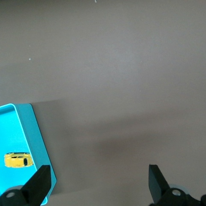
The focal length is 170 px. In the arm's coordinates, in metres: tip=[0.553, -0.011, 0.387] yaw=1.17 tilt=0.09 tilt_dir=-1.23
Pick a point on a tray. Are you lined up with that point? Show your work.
Tray: pixel (36, 133)
Spot straight below the gripper: (115, 105)
Gap right in the picture ≈ -0.259 m
Gap up in the picture ≈ -0.083 m
Picture right, in the arm's axes = (cos(yaw), sin(yaw)) = (cos(1.17), sin(1.17)) = (0.390, 0.921)
Picture up, in the arm's axes = (-sin(yaw), cos(yaw)) = (-0.921, 0.390)
Move = gap right · picture right + gap up · picture up = -0.259 · (0.390, 0.921) + (-0.083) · (-0.921, 0.390) = (-0.025, -0.271) m
New position = tip + move = (0.553, -0.011) + (-0.025, -0.271) = (0.528, -0.282) m
Distance to move = √((-0.025)² + (-0.271)²) = 0.272 m
Lined up (within 0.02 m)? 0.272 ≥ 0.02, so no
